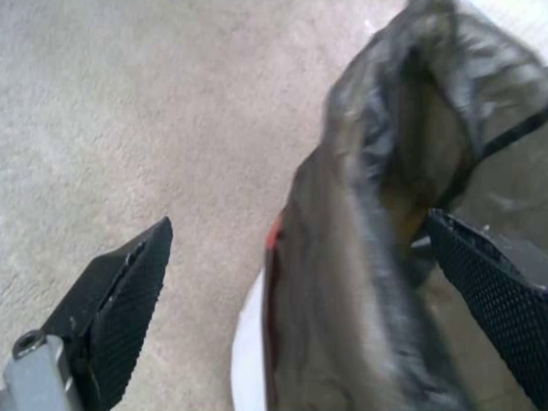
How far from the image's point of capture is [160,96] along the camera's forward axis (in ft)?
1.317

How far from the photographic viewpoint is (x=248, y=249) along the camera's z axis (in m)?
0.365

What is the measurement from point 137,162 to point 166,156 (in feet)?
0.112

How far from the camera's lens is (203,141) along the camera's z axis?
40.4 cm

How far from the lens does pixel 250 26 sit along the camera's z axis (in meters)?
0.518

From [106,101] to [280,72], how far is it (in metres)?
0.263

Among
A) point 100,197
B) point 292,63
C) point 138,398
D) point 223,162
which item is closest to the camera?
point 138,398

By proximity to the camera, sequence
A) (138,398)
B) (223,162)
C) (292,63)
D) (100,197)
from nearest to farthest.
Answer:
(138,398) < (100,197) < (223,162) < (292,63)

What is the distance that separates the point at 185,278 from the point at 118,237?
0.077 metres

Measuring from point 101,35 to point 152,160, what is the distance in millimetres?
151

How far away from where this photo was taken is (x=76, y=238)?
302mm

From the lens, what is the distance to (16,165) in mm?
301

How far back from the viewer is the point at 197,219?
1.177ft

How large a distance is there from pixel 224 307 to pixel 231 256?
4.8cm

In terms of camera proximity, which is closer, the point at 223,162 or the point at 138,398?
the point at 138,398

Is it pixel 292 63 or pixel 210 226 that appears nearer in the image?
pixel 210 226

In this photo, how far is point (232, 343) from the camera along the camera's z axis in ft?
1.026

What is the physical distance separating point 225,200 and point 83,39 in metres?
0.234

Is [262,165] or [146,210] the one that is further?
[262,165]

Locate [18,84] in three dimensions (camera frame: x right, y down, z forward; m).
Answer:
(-0.276, -0.098, 0.328)

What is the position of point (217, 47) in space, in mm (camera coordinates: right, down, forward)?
(-88, -181, 472)

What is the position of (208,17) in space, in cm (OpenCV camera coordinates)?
(-10.5, -22.2, 48.7)

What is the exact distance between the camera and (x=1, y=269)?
0.869 ft
